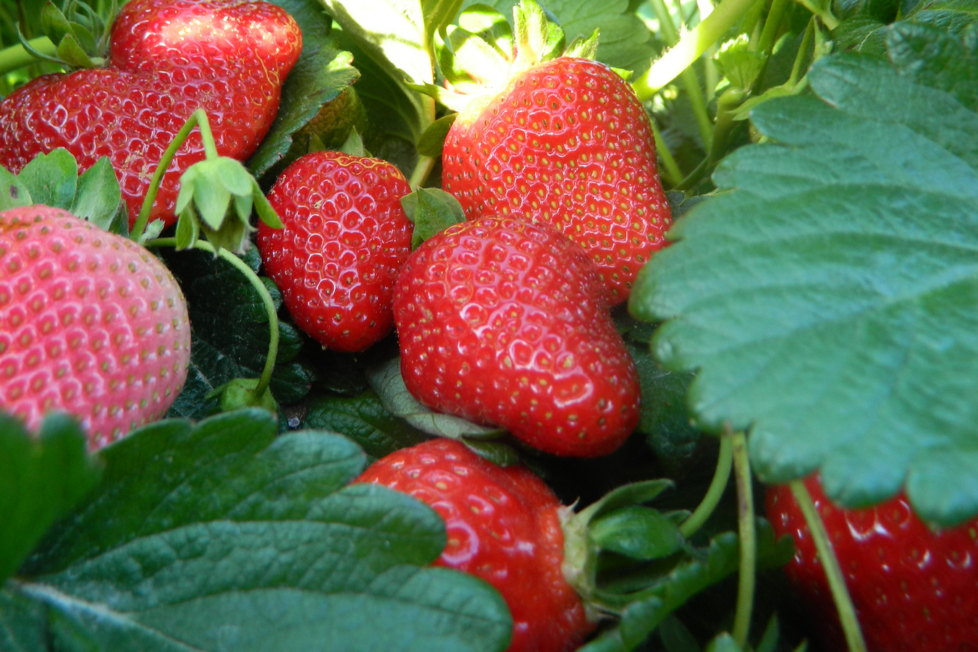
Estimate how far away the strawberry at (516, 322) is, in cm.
12.9
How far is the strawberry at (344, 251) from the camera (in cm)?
15.0
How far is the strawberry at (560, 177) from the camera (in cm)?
15.0
